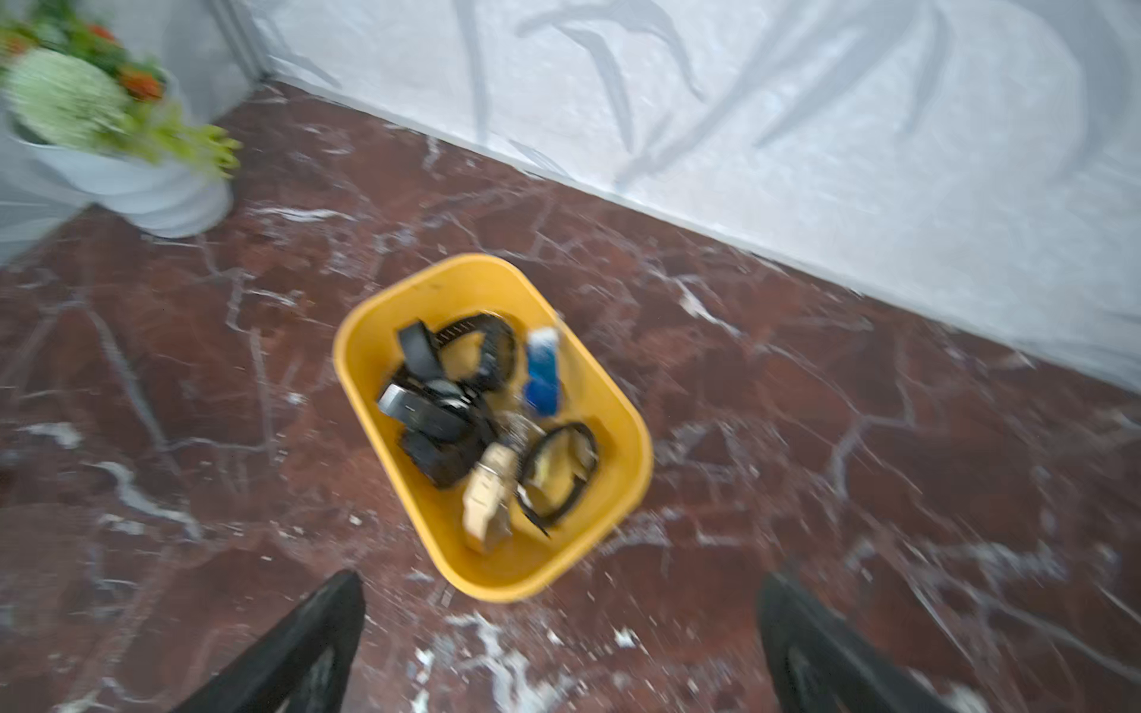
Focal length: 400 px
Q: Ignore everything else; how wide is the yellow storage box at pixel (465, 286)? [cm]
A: 16.7 cm
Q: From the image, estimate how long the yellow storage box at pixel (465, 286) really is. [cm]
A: 25.1 cm
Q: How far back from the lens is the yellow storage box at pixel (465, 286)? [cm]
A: 37.9 cm
